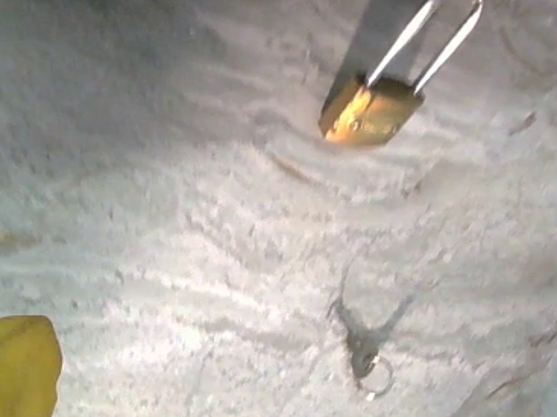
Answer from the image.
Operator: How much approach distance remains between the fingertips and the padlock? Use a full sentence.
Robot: The fingertips would come level with the padlock after a forward move of 11.5 centimeters.
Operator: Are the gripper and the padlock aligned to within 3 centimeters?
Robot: yes
